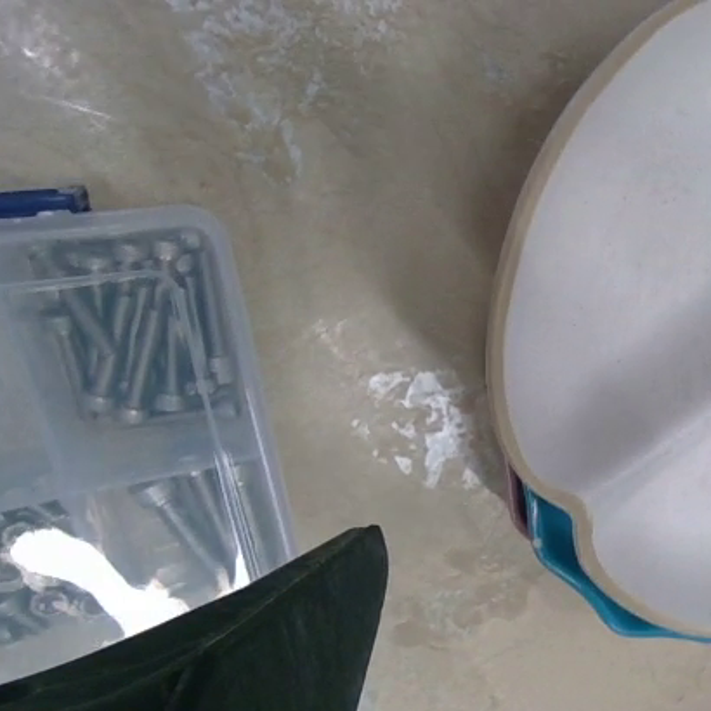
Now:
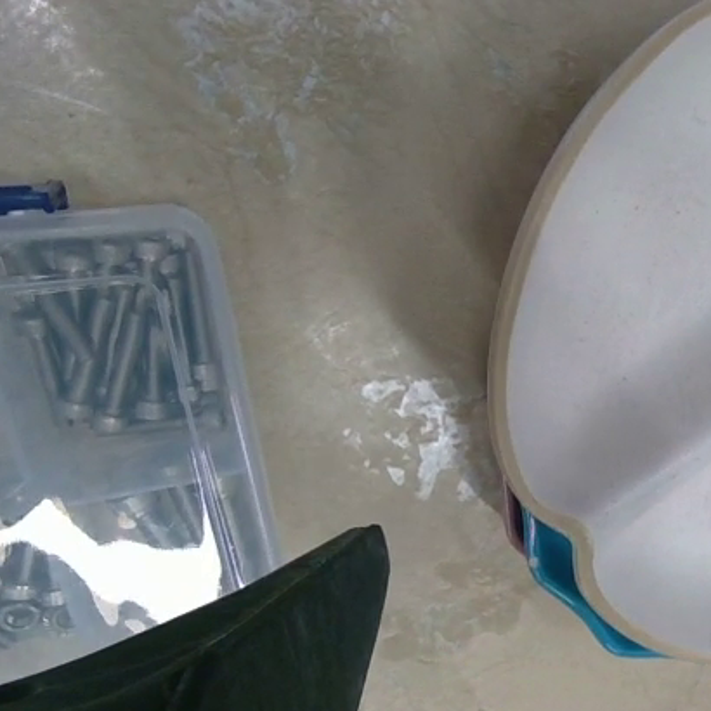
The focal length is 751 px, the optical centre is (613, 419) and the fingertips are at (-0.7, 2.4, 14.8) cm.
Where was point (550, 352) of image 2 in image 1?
[544, 335]
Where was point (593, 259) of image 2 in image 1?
[583, 246]
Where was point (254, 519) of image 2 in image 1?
[269, 507]
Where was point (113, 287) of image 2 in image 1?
[133, 282]
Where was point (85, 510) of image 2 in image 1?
[110, 498]
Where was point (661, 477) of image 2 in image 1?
[655, 455]
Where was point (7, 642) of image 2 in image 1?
[39, 628]
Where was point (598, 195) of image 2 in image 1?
[586, 186]
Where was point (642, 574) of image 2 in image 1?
[641, 552]
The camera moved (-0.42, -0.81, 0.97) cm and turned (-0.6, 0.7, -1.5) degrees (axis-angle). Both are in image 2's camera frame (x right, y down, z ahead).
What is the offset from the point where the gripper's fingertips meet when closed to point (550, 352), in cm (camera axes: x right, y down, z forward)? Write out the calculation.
Same point in image 1: (544, 335)
Lens distortion: small
Without the rotation = (544, 335) rotated by (0.6, -0.7, 1.5) degrees = (537, 325)
Shift in y = 325 - 352 = -27 px
Pixels from centre = 325 - 419 = -94 px
Depth = (focal length · move down - pixels from centre · move ahead) / shift = (751 · (-0.81) - (-94) · 0.97) / (-27) = (-608.31 - (-91.18)) / (-27) = -517.13 / (-27) = 19.2 cm
Right of the camera = (x - centre x) · depth / focal length = (550 - 613) · 19.2 / 751 = -1.6 cm
Down from the camera = (y - centre y) · depth / focal length = (352 - 419) · 19.2 / 751 = -1.7 cm
From the fingertips = (right, down, depth) - fingertips = (-1.6, -1.7, 19.2) - (-0.7, 2.4, 14.8) = (-0.9, -4.1, 4.4) cm
Is that point where the fingertips would close? no
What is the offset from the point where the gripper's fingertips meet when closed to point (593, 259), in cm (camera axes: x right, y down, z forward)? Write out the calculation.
Same point in image 1: (583, 246)
Lens distortion: small
Without the rotation = (583, 246) rotated by (0.6, -0.7, 1.5) degrees = (578, 237)
Shift in y = 237 - 259 = -22 px
Pixels from centre = 237 - 419 = -182 px
Depth = (focal length · move down - pixels from centre · move ahead) / shift = (751 · (-0.81) - (-182) · 0.97) / (-22) = (-608.31 - (-176.54)) / (-22) = -431.77 / (-22) = 19.6 cm
Right of the camera = (x - centre x) · depth / focal length = (593 - 613) · 19.6 / 751 = -0.5 cm
Down from the camera = (y - centre y) · depth / focal length = (259 - 419) · 19.6 / 751 = -4.2 cm
From the fingertips = (right, down, depth) - fingertips = (-0.5, -4.2, 19.6) - (-0.7, 2.4, 14.8) = (0.2, -6.6, 4.8) cm
Is that point where the fingertips would close? no
